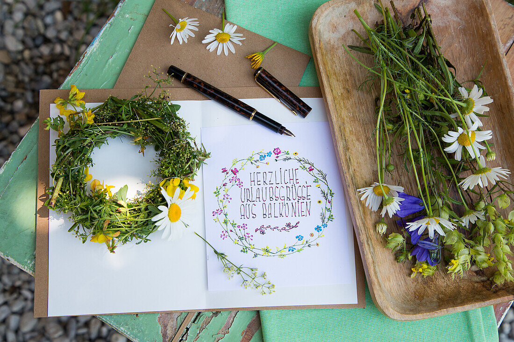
Operator: Compute the depth of the fountain pen in camera coordinates. No need to be exact.
Robot: 14 inches
Operator: In this picture, how far from the camera is the open greeting card? No need to be exact.
Robot: 14 inches
Operator: distance from camera to the floral wreath located at (100, 199)? No need to be exact.
Robot: 12 inches
Operator: At what distance from the camera does the gold pen clip appear? No need to be exact.
Robot: 14 inches
Operator: For this image, determine the depth of the point at (313, 195). No need to be exact.
Robot: 14 inches
Operator: How much distance separates the camera from the point at (500, 130)? No need to be exact.
Robot: 13 inches
Operator: I'd like the distance from the camera to the point at (336, 189). No need to be exact.
Robot: 14 inches
